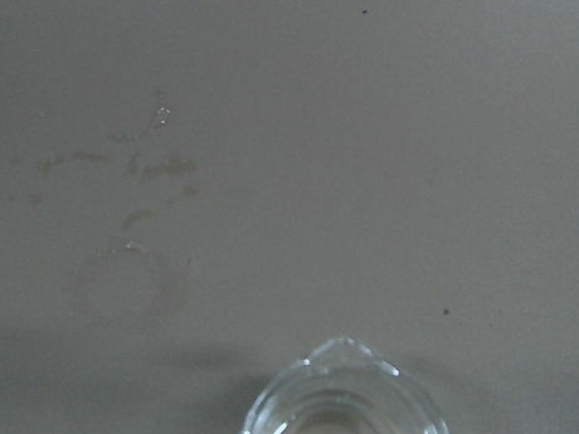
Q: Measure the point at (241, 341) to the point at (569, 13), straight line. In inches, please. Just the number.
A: 8.7
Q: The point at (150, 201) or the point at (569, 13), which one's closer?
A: point at (150, 201)
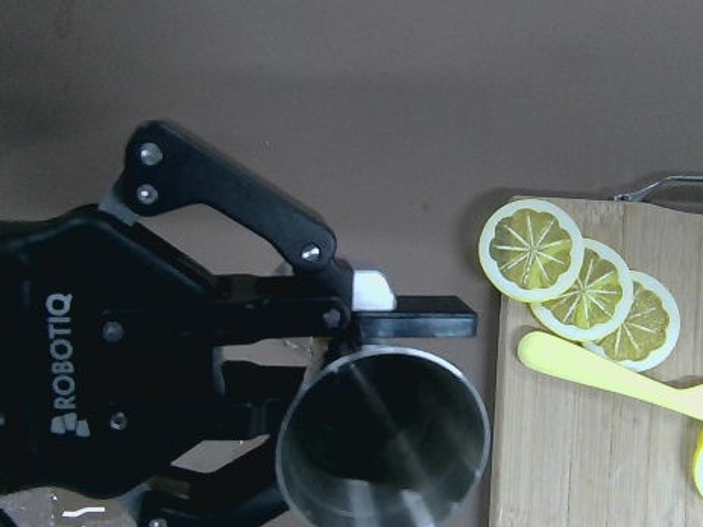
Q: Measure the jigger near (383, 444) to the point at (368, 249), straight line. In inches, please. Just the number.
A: 9.3
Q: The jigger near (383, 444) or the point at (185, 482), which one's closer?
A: jigger near (383, 444)
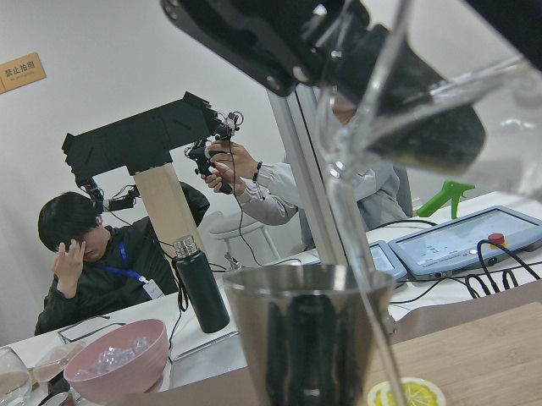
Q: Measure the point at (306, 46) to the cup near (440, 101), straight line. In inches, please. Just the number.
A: 2.4
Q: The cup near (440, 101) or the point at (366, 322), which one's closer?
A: cup near (440, 101)
